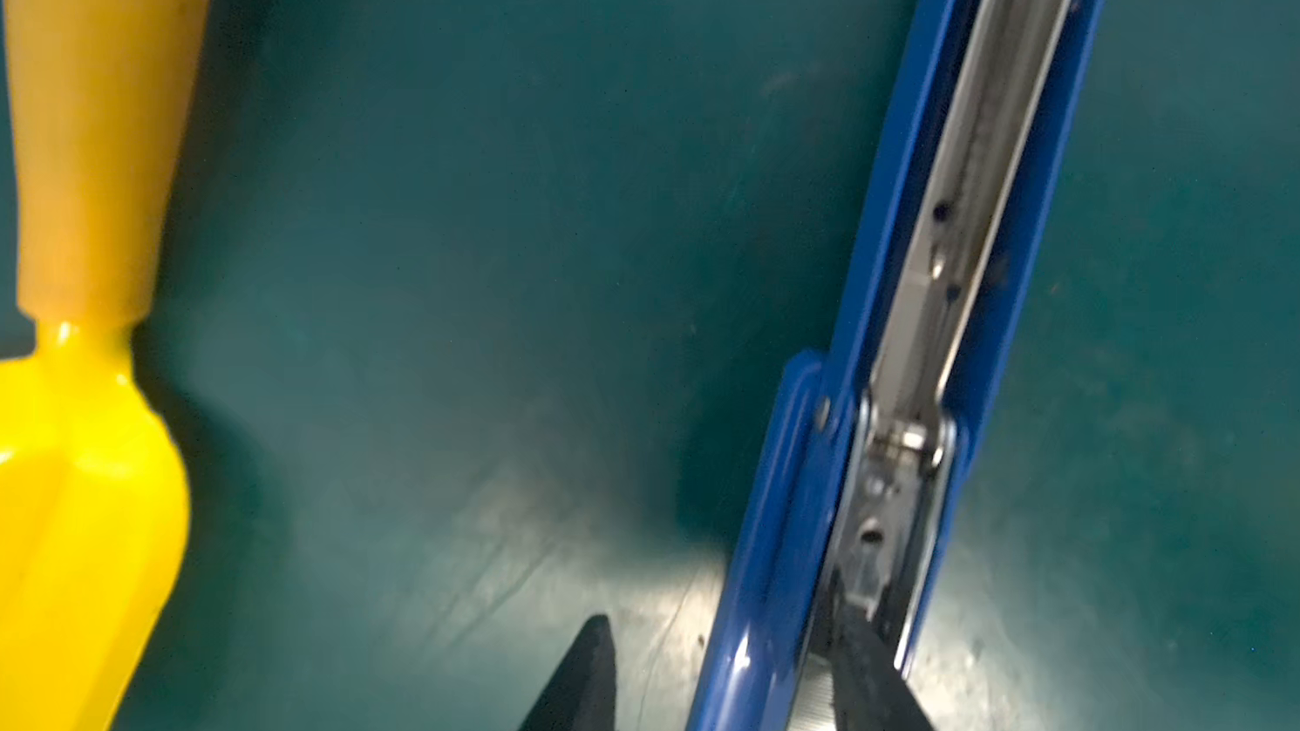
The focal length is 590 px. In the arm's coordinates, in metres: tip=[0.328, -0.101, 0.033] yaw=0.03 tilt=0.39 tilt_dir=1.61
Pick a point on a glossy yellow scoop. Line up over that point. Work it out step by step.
Glossy yellow scoop: at (30, 542)
Going straight down, the gripper lands at: (715, 582)
Offset right in the picture ~ -0.134 m
Offset up in the picture ~ 0.004 m
Picture right, in the arm's axes = (cos(yaw), sin(yaw)) = (cos(0.03), sin(0.03)) = (1.000, 0.030)
Picture up, in the arm's axes = (-sin(yaw), cos(yaw)) = (-0.030, 1.000)
Move = offset right * picture right + offset up * picture up = -0.134 * (1.000, 0.030) + 0.004 * (-0.030, 1.000) = (-0.134, 0.000) m
Target = tip + move = (0.328, -0.101) + (-0.134, 0.000) = (0.194, -0.101) m
Length of the move = sqrt((-0.134)**2 + 0.000**2) = 0.134 m
Lined up before the move (within 0.02 m)? 0.134 >= 0.02, so no
